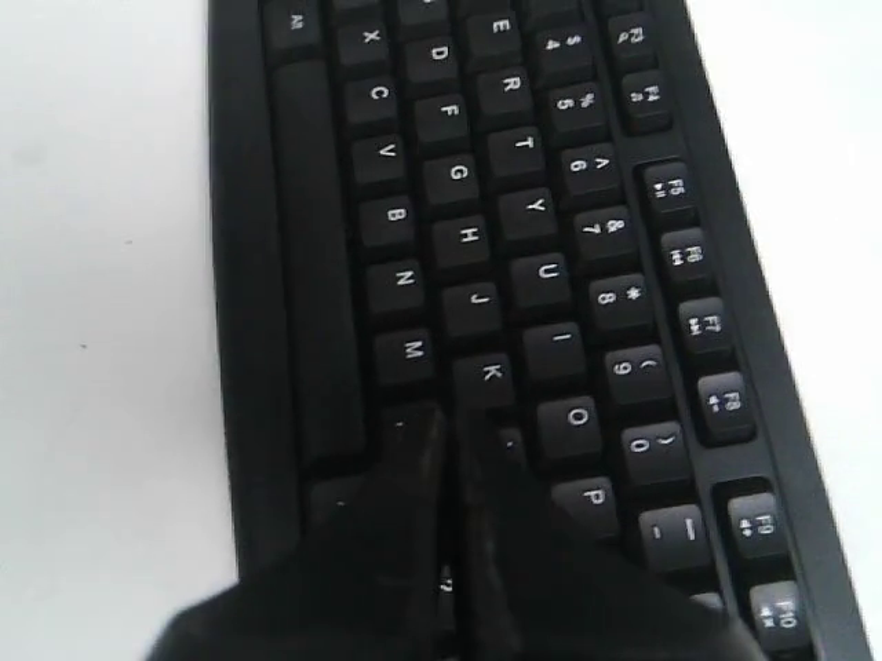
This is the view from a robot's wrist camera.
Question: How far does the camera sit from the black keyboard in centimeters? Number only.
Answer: 18.3

